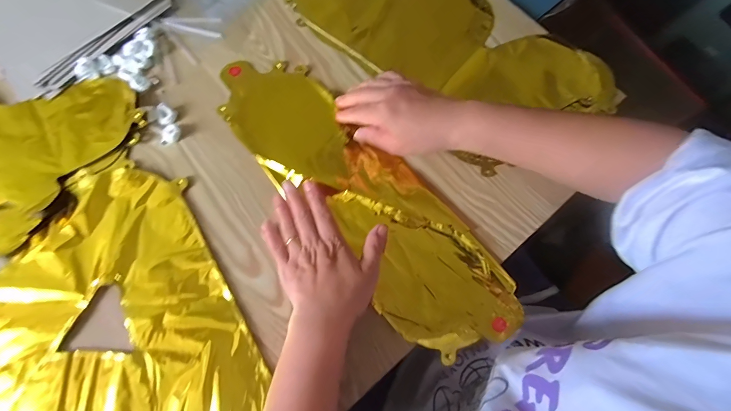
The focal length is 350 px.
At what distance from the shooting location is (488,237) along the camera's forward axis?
0.394 meters

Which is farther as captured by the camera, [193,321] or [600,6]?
[600,6]

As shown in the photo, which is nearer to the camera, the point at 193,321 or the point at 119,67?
the point at 193,321

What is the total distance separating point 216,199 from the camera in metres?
0.400

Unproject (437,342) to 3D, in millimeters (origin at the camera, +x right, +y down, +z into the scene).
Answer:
(75, 142, 359)

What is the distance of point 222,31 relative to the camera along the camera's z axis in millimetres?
472

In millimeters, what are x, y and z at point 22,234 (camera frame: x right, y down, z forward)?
(-372, 32, 375)

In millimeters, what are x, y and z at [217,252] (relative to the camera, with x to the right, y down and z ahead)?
(-163, 51, 380)

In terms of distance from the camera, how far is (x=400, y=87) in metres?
0.356

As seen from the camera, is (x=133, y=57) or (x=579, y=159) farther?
(x=133, y=57)

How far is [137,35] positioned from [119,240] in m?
0.273

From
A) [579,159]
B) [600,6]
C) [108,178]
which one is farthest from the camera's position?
[600,6]

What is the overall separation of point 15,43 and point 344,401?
599 millimetres

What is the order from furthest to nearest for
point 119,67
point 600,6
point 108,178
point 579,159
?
point 600,6 > point 119,67 > point 108,178 > point 579,159

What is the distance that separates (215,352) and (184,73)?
34.7 cm

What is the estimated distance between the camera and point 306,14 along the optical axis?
48.2cm

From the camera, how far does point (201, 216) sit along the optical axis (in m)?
0.391

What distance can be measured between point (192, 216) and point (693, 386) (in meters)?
0.439

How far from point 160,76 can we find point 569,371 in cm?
54.1

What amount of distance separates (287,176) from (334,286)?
0.473 feet

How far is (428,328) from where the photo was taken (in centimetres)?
36.0

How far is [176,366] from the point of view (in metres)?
0.343

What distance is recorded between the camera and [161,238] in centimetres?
38.0
